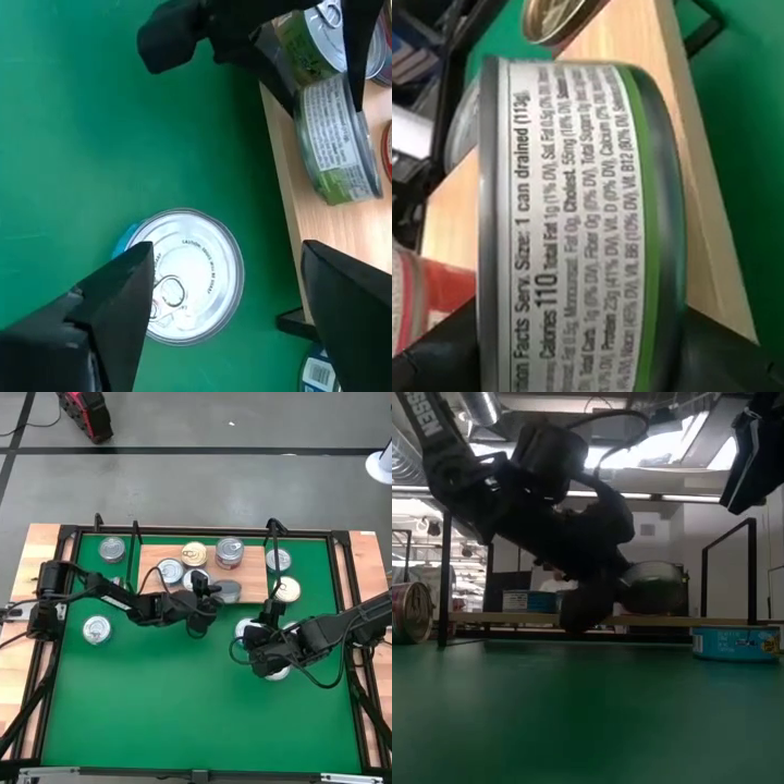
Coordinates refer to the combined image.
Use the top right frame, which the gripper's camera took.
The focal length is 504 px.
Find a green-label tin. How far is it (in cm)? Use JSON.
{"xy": [572, 250], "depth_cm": 7.9}
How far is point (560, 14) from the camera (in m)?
0.251
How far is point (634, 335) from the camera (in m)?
0.083
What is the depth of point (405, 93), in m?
3.623
